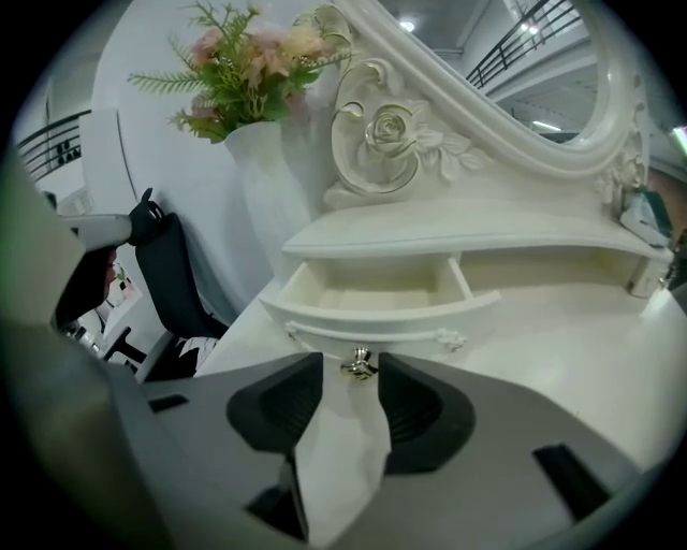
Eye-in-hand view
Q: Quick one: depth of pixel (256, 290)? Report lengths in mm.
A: 523 mm
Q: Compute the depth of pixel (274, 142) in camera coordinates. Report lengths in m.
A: 0.16 m
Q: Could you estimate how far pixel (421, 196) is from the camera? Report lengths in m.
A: 0.21 m
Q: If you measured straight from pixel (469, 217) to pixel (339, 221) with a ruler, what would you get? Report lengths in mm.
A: 147 mm
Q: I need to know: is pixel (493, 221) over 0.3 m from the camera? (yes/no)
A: no
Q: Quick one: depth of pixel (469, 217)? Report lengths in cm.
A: 14 cm
